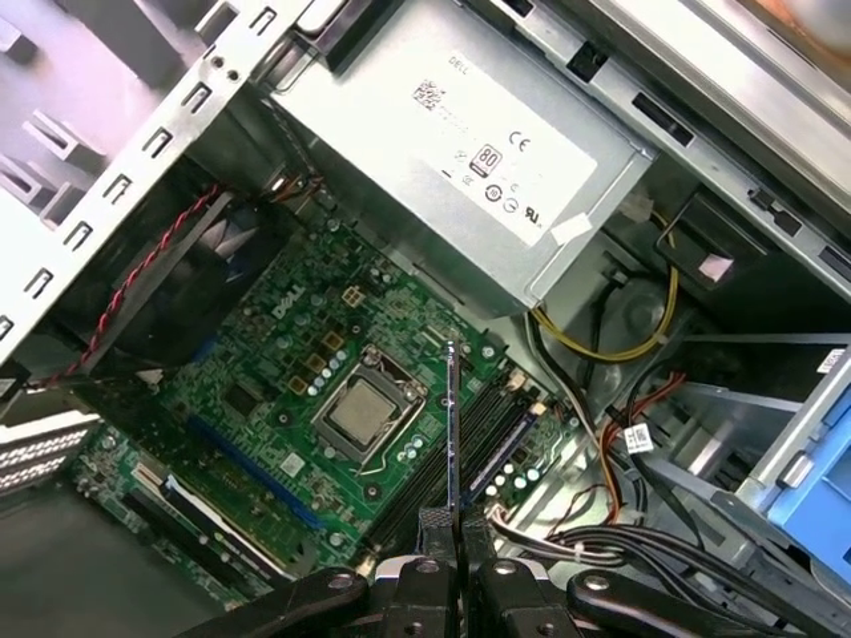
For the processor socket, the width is 6.5 cm.
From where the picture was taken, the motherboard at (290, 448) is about 34.3 cm away.
